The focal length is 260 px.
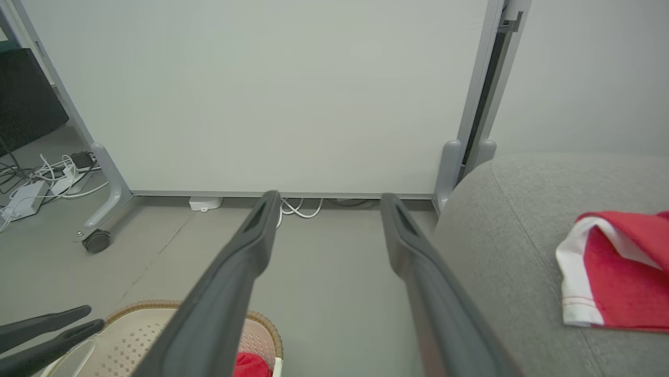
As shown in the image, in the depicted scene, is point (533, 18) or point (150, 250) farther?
point (150, 250)

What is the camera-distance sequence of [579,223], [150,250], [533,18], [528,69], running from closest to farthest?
[579,223]
[533,18]
[528,69]
[150,250]

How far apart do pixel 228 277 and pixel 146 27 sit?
0.669 metres

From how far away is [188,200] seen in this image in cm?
85.2

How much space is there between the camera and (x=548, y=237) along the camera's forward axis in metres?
0.223

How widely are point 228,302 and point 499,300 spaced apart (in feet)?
0.830

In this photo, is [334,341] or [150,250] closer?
[334,341]

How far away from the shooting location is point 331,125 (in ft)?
1.987

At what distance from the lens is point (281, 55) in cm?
52.6

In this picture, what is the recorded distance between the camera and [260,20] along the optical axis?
49.0 cm

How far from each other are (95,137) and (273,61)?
0.562 metres

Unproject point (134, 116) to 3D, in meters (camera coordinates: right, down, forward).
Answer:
(-0.499, -0.177, 0.633)

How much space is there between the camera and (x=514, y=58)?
49.1 centimetres

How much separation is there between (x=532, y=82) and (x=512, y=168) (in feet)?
1.079

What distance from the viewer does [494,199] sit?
297 millimetres

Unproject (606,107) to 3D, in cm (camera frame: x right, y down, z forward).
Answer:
(59.4, -17.2, 51.8)

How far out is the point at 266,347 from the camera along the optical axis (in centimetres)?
38.3

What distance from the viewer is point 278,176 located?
0.704 meters

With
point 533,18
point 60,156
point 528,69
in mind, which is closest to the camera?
point 533,18

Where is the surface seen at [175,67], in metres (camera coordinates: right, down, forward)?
(-0.347, -0.263, 0.556)

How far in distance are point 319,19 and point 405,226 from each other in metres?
0.520

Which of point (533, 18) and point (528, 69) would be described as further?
point (528, 69)

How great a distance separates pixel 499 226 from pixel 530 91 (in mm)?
427
